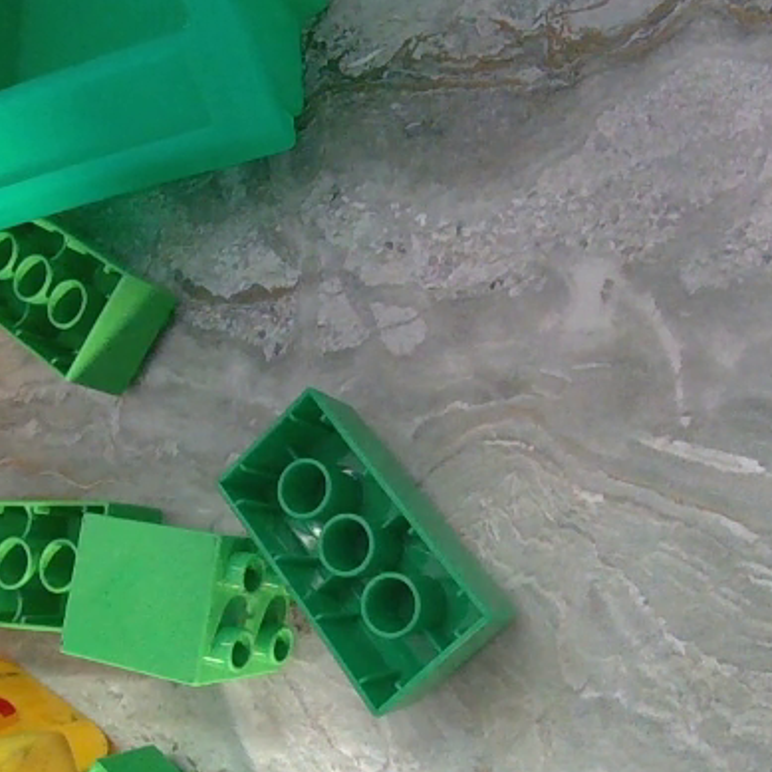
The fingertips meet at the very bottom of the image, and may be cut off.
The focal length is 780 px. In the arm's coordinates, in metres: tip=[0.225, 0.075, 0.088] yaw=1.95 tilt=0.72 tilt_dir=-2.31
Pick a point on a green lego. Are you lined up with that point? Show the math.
Green lego: pixel (366, 548)
Where the gripper would land, going straight down: (584, 705)
Error right in the image ≈ -0.044 m
Error up in the image ≈ 0.034 m
Image right, in the arm's axes = (cos(yaw), sin(yaw)) = (cos(1.95), sin(1.95)) = (-0.370, 0.929)
Image up, in the arm's axes = (-sin(yaw), cos(yaw)) = (-0.929, -0.370)
Move = error right * image right + error up * image up = -0.044 * (-0.370, 0.929) + 0.034 * (-0.929, -0.370) = (-0.015, -0.053) m
Goal = tip + move = (0.225, 0.075) + (-0.015, -0.053) = (0.210, 0.022) m
Length of the move = sqrt((-0.015)^2 + (-0.053)^2) = 0.055 m
Lined up (within 0.02 m)? 0.055 >= 0.02, so no
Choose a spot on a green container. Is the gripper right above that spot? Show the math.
Green container: pixel (48, 86)
Where the gripper would land, going straight down: (584, 705)
Error right in the image ≈ -0.107 m
Error up in the image ≈ 0.140 m
Image right, in the arm's axes = (cos(yaw), sin(yaw)) = (cos(1.95), sin(1.95)) = (-0.370, 0.929)
Image up, in the arm's axes = (-sin(yaw), cos(yaw)) = (-0.929, -0.370)
Move = error right * image right + error up * image up = -0.107 * (-0.370, 0.929) + 0.140 * (-0.929, -0.370) = (-0.090, -0.151) m
Goal = tip + move = (0.225, 0.075) + (-0.090, -0.151) = (0.135, -0.076) m
Length of the move = sqrt((-0.090)^2 + (-0.151)^2) = 0.176 m
Lined up (within 0.02 m)? 0.176 >= 0.02, so no
